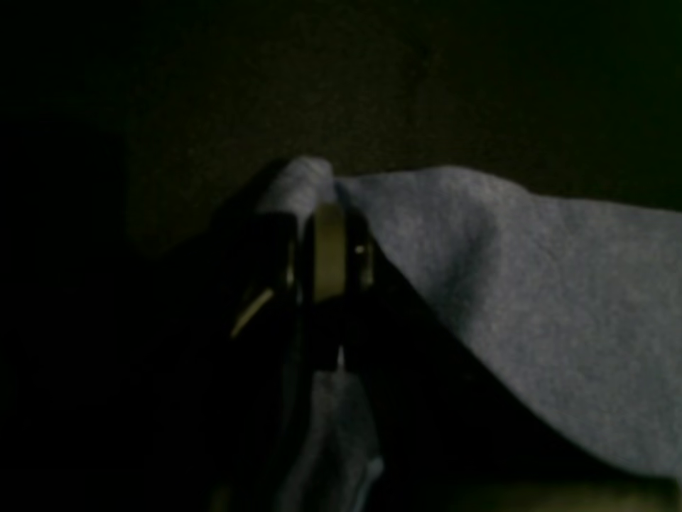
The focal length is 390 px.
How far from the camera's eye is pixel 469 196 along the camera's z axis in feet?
0.450

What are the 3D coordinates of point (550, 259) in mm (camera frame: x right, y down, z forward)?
(77, 1, 147)

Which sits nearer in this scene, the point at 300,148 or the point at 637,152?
the point at 300,148

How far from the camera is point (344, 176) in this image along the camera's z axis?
0.127m

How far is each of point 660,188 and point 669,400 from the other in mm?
87

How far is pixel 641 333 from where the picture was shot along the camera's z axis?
0.155 metres

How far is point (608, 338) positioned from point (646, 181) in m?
0.071

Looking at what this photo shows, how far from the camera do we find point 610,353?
14.9 cm

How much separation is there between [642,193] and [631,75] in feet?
0.174

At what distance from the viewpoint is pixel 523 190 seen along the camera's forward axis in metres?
0.147

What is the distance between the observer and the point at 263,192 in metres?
0.118

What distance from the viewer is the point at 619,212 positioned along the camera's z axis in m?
0.161

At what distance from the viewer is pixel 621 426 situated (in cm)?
14.7

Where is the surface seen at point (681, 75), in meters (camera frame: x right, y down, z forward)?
(0.156, -0.083, 0.184)

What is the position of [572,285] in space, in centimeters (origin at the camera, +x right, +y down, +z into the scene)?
(8.6, 1.1, 14.9)

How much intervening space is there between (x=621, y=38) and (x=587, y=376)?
14.5 cm

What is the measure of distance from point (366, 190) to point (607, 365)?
11.2 cm

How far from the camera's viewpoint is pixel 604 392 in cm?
14.7

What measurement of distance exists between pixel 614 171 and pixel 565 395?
93 mm

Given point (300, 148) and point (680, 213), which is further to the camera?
point (680, 213)
